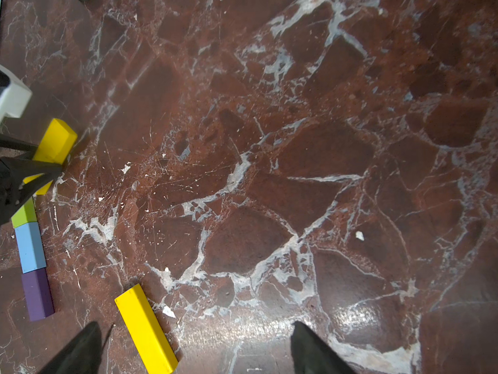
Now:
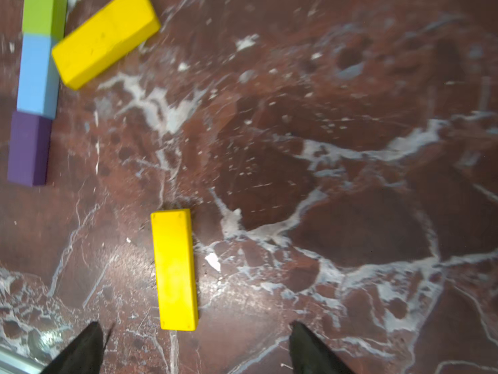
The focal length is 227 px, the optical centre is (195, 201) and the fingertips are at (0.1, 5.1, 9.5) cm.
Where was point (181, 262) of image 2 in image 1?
[143, 323]
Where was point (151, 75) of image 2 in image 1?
[87, 212]
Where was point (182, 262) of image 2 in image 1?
[144, 323]
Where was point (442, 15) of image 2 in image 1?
[213, 100]
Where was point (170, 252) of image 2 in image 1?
[135, 319]
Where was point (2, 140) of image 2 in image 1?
[23, 295]
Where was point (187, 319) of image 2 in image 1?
[164, 365]
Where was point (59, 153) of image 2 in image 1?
[56, 286]
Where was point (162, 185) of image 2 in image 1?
[118, 275]
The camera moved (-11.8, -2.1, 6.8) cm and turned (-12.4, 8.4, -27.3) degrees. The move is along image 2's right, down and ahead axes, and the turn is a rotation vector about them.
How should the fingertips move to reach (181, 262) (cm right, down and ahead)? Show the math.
Same point in image 1: (143, 323)
Lens distortion: small
With the camera's turn undone = (143, 323) rotated by (12.4, -8.4, 27.3) degrees = (74, 229)
Parallax in x = 74 - 181 = -107 px
Pixels from centre = 74 - 195 = -121 px
Depth = (focal length * move right - pixels from centre * move ahead) / parallax = (227 * (-11.8) - (-121) * 6.8) / (-107) = (-2678.6 - (-822.8)) / (-107) = -1855.8 / (-107) = 17.3 cm
Right of the camera: about -1.1 cm
Down from the camera: about 4.4 cm
Offset = (right, down, depth) - fingertips = (-1.1, 4.4, 17.3) - (0.1, 5.1, 9.5) = (-1.2, -0.7, 7.8) cm
Is that point where the fingertips would close? no
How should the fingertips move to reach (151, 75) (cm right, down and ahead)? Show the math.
Same point in image 1: (87, 212)
Lens distortion: small
With the camera's turn undone = (87, 212) rotated by (12.4, -8.4, 27.3) degrees = (59, 97)
Parallax in x = 59 - 151 = -92 px
Pixels from centre = 59 - 195 = -136 px
Depth = (focal length * move right - pixels from centre * move ahead) / parallax = (227 * (-11.8) - (-136) * 6.8) / (-92) = (-2678.6 - (-924.8)) / (-92) = -1753.8 / (-92) = 19.1 cm
Right of the camera: about -3.7 cm
Down from the camera: about -9.9 cm
Offset = (right, down, depth) - fingertips = (-3.7, -9.9, 19.1) - (0.1, 5.1, 9.5) = (-3.8, -15.0, 9.6) cm
Is that point where the fingertips would close? no
